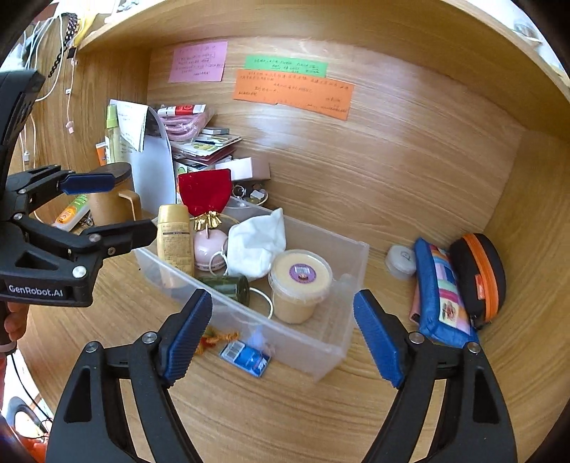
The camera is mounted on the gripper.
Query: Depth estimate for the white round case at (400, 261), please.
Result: Somewhere near 13.2 inches.
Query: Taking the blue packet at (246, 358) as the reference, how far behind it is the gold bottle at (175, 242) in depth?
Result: The gold bottle at (175, 242) sits 1.7 inches further back.
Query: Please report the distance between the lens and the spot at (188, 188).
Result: It's roughly 11.1 inches from the lens.
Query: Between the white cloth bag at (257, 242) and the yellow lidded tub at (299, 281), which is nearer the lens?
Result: The yellow lidded tub is closer.
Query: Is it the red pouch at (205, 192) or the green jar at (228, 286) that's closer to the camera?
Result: The green jar is closer.
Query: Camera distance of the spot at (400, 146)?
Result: It's about 11.4 inches away.
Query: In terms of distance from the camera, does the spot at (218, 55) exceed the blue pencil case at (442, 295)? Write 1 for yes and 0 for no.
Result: 1
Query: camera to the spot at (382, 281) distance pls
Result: Close to 13.0 inches.
